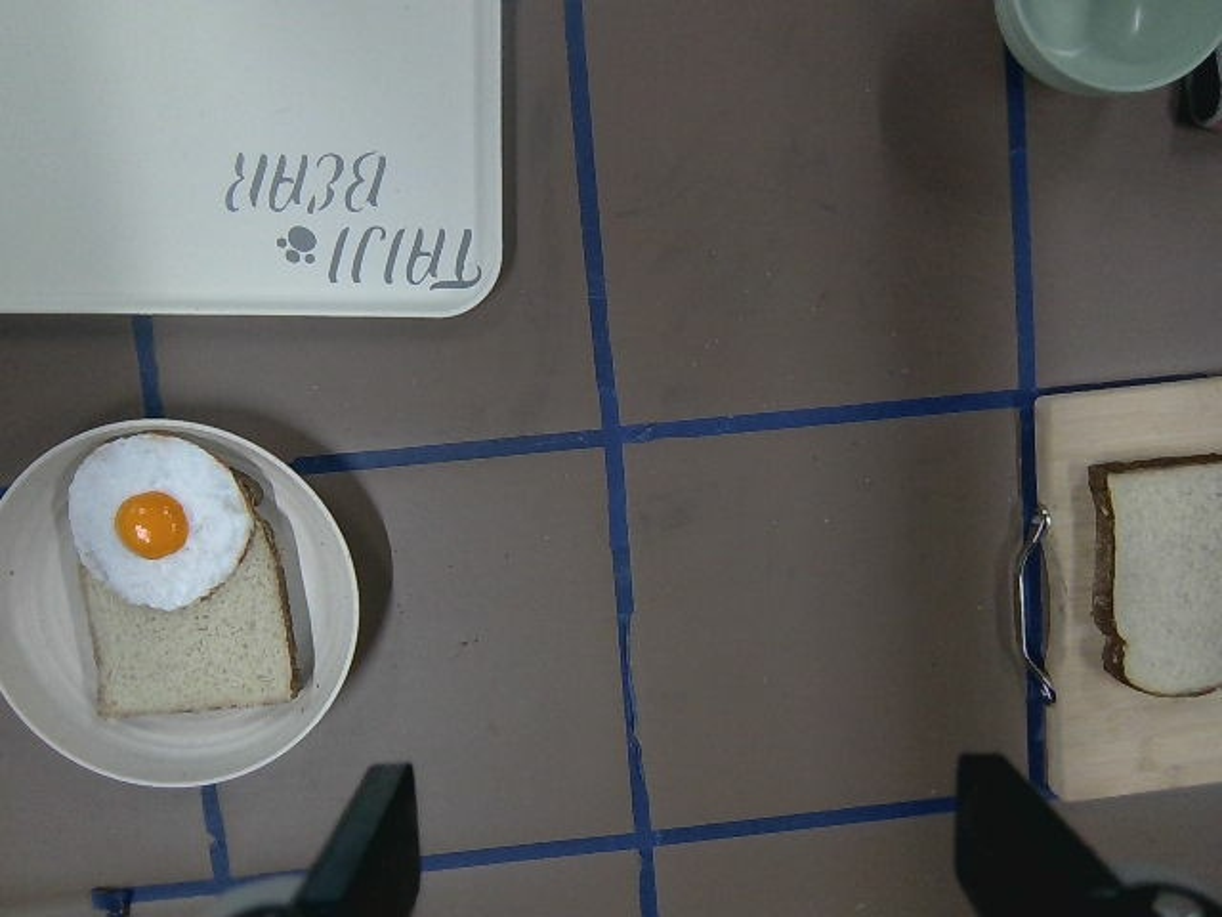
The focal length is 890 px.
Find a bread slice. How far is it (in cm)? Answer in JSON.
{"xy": [1156, 610], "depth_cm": 49.1}
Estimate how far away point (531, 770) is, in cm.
51.1
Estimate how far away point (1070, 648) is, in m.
0.51
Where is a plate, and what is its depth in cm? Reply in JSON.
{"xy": [48, 677], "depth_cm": 47.9}
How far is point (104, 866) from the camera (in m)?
0.51
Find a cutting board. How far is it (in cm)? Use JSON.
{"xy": [1121, 740], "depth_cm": 51.4}
